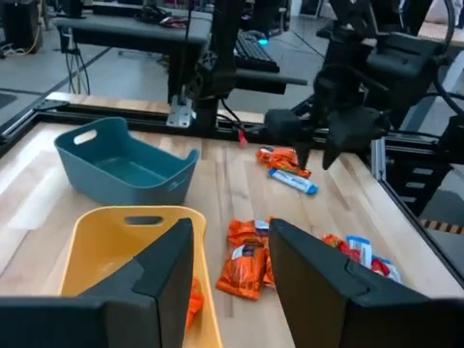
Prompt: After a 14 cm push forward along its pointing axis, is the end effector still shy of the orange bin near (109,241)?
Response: Yep.

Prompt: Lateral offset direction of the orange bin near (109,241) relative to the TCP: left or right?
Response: left

